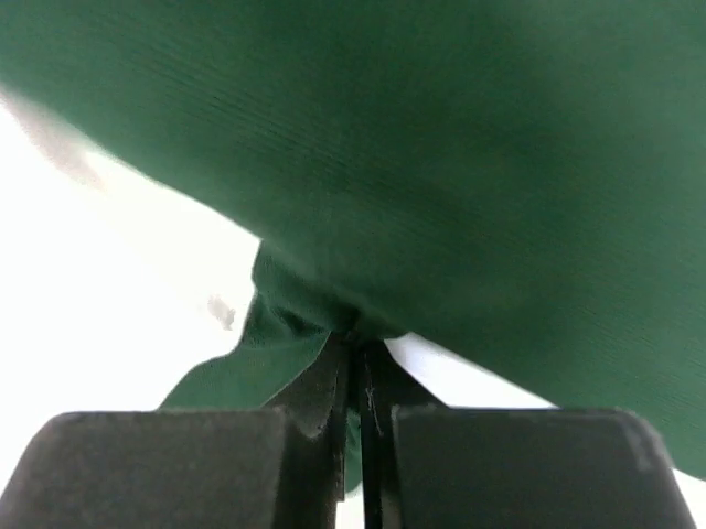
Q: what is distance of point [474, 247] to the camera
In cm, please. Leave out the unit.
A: 11.2
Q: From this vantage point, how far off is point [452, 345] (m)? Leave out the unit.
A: 0.133
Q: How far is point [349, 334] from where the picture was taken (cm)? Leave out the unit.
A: 12.8
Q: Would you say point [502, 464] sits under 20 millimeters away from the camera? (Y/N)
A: N.
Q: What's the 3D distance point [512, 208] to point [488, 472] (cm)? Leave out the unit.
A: 8.6
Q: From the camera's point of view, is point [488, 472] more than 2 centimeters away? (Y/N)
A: Y.
